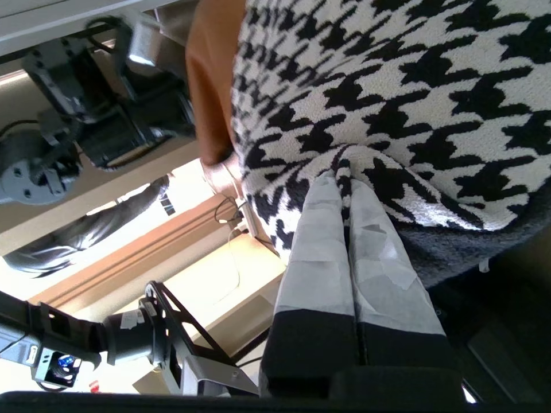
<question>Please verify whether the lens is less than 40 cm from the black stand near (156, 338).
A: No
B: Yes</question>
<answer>A</answer>
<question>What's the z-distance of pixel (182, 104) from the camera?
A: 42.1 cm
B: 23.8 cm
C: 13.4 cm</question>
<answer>A</answer>
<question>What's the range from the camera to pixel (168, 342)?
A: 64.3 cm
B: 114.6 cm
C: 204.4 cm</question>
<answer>A</answer>
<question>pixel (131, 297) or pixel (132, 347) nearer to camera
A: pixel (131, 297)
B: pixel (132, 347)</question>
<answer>B</answer>
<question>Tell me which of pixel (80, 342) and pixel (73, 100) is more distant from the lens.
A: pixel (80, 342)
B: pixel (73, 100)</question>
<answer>A</answer>
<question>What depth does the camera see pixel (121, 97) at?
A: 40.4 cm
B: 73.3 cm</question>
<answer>A</answer>
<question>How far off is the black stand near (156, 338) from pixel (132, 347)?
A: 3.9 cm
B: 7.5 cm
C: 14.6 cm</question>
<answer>A</answer>
